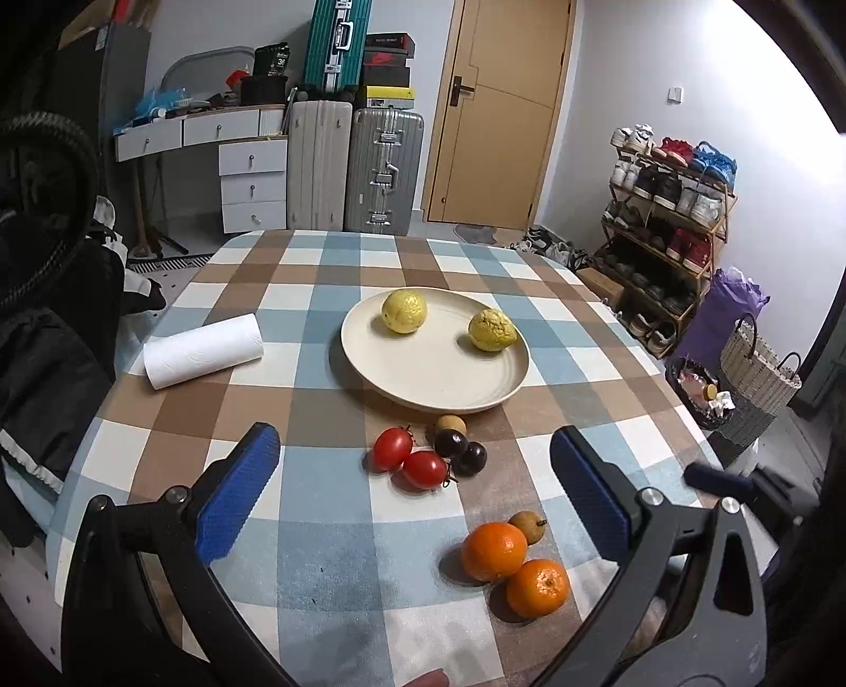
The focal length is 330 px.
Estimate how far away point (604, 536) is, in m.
0.06
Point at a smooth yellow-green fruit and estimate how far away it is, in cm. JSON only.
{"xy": [403, 311], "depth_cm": 34.5}
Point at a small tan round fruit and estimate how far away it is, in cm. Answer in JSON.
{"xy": [530, 523], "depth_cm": 18.2}
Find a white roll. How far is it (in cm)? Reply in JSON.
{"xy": [201, 351], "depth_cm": 25.5}
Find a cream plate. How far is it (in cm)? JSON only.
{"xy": [433, 368], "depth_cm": 33.1}
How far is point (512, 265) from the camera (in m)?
0.61
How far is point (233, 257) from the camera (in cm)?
47.7
